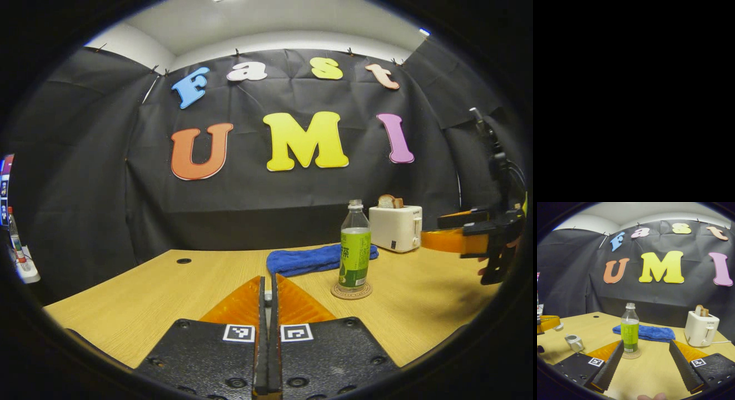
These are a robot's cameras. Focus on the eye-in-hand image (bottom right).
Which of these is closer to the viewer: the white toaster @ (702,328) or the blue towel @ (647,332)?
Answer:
The white toaster
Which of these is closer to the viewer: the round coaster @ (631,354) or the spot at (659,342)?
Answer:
The round coaster @ (631,354)
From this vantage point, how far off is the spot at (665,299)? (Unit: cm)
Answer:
60.4 centimeters
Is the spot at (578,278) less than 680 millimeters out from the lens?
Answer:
No
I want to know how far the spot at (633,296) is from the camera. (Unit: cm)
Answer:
73.4 centimeters
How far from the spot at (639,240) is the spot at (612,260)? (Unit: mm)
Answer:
404 millimeters
